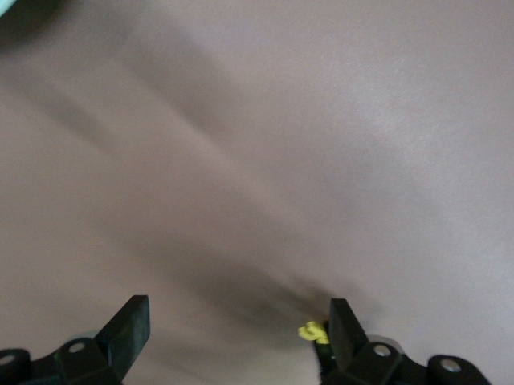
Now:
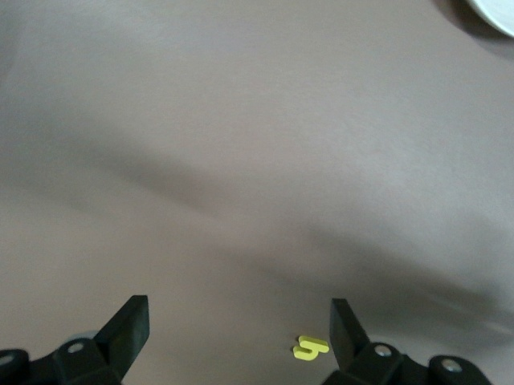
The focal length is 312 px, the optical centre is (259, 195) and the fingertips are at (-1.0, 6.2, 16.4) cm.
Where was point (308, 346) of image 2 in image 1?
[310, 329]
